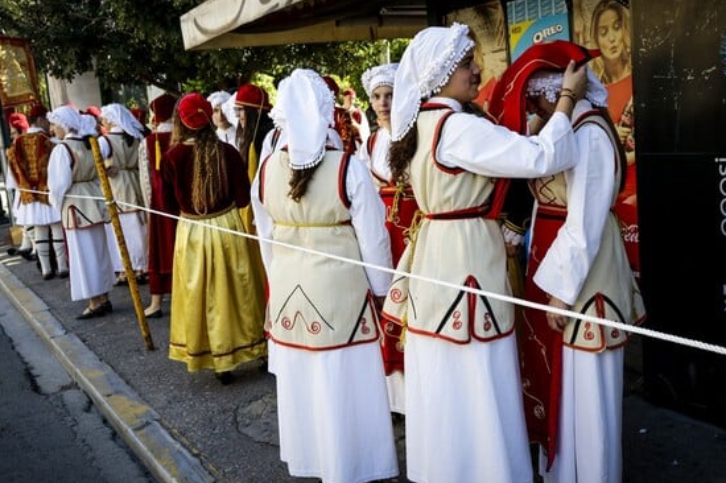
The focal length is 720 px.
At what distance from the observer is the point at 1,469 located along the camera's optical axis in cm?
441

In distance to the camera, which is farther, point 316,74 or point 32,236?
point 32,236

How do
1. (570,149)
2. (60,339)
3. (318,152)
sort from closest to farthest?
(570,149), (318,152), (60,339)

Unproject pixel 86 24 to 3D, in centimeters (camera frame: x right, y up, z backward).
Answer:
(-444, 349, -1169)

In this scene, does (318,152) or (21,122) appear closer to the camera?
(318,152)

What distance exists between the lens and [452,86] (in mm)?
2908

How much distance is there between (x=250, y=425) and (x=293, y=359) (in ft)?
4.31

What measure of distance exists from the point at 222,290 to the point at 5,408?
1.91 meters

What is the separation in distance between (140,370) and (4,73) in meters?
7.08

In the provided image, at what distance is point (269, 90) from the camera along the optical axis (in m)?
15.2

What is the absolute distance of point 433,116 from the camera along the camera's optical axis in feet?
9.47

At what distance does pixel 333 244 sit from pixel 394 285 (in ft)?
1.18

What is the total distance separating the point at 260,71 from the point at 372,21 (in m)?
4.89

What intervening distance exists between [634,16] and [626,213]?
1312 millimetres

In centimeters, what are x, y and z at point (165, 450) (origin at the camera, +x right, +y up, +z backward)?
(-116, -123, -425)

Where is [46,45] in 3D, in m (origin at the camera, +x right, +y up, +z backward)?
(-5.12, 3.18, -11.80)

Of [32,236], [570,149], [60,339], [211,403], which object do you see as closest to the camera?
[570,149]

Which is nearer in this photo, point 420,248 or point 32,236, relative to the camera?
point 420,248

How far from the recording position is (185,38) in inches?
236

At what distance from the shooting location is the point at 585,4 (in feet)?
15.2

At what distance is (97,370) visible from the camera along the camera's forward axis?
230 inches

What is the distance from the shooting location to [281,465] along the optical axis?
3985mm

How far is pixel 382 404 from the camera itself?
346 cm
